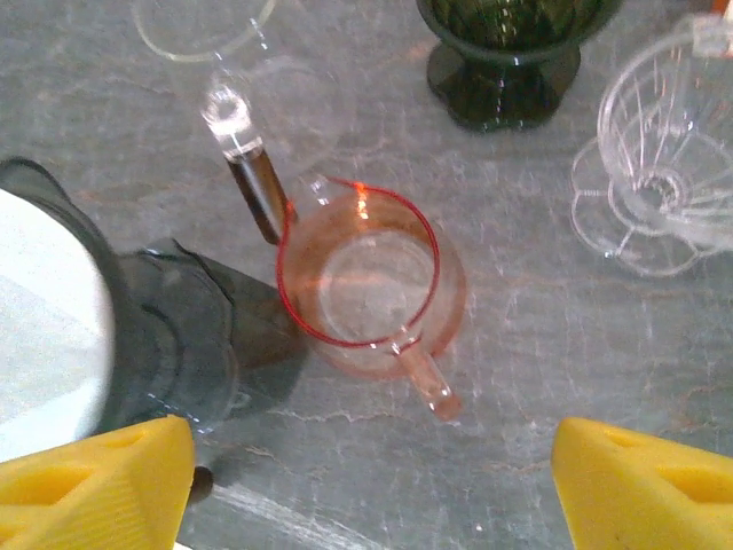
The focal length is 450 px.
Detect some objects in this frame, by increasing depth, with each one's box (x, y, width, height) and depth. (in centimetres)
1. white paper filter: [0, 190, 113, 272]; 11.2 cm
2. dark green glass cup: [417, 0, 206, 132]; 22.4 cm
3. clear glass pitcher: [133, 0, 222, 179]; 33.8 cm

